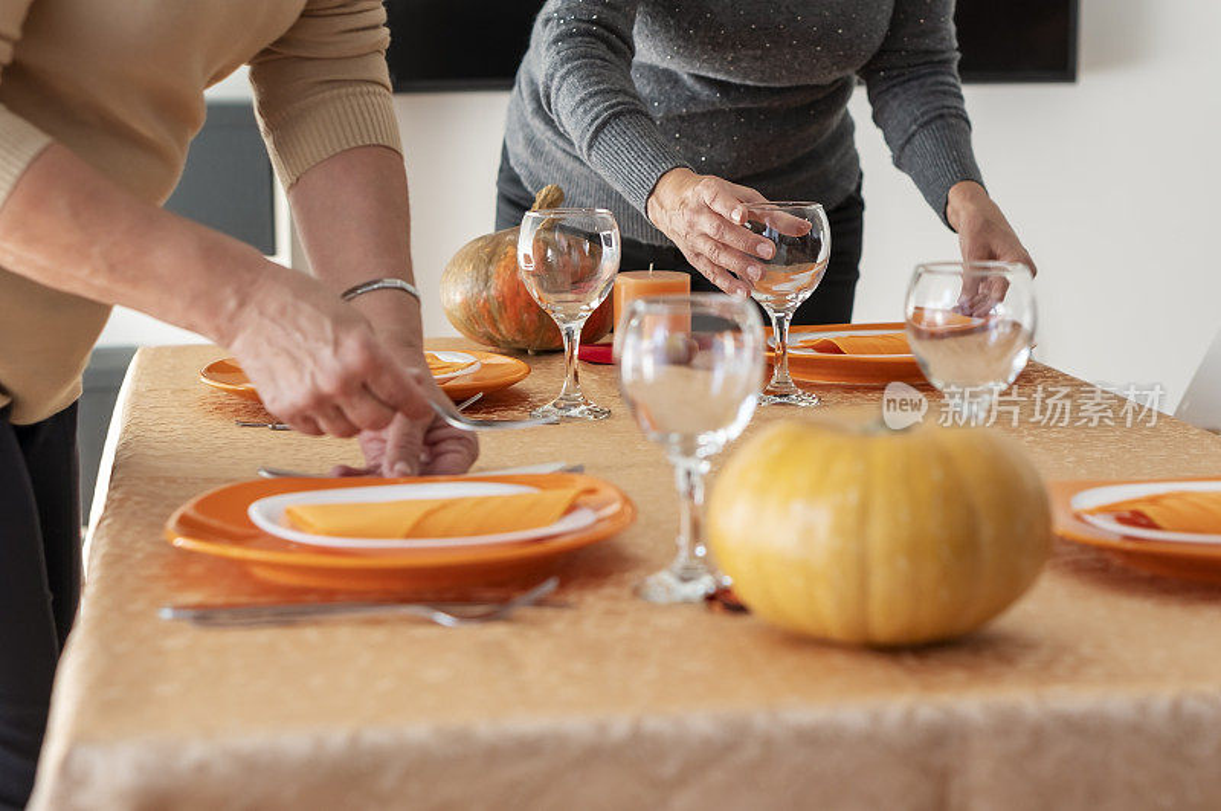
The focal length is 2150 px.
Seen from the camera, the yellow pumpkin seen at 879,529 lies at a depth of forty inches.
The silver fork seen at 353,611 is at a depth of forty-four inches.
The folded napkin seen at 434,515 lies at roughly forty-eight inches from the camera.
The distance between the lens and the small orange plate seen at 385,565 is forty-five inches.
The range from the camera to the wine glass seen at 689,407 is forty-five inches.
The camera sees the white plate seen at 280,524 at a depth of forty-nine inches.
Between the small orange plate seen at 385,565 and the wine glass seen at 689,407, the distance is seven inches.
The distance from the folded napkin seen at 434,515 to the silver fork seen at 353,611 is five inches.
